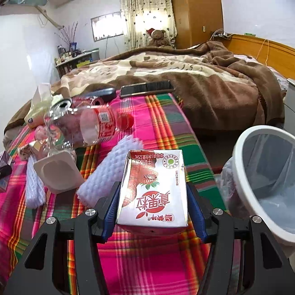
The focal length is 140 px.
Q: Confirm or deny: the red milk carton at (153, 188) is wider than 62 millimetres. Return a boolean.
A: False
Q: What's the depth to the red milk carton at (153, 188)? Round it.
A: 4 inches.
